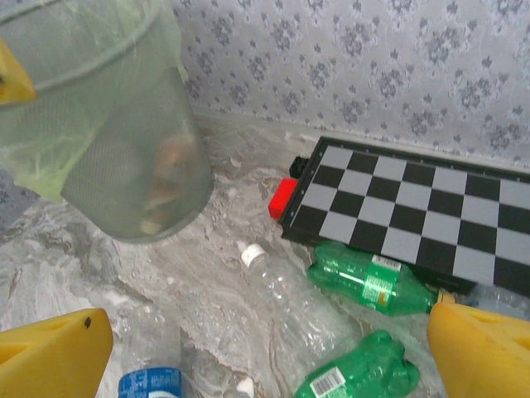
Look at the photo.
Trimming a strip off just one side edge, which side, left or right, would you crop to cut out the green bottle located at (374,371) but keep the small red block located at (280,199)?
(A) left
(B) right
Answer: B
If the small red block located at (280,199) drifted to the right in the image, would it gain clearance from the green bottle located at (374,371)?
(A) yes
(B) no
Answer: B
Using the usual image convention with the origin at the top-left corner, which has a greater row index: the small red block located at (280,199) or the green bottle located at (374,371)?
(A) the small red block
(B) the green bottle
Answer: B
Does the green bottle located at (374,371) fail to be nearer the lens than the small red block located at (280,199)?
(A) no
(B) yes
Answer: A
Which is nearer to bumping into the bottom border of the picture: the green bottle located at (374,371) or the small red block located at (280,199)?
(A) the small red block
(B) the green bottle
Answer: B
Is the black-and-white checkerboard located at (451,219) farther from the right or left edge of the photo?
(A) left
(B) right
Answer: A
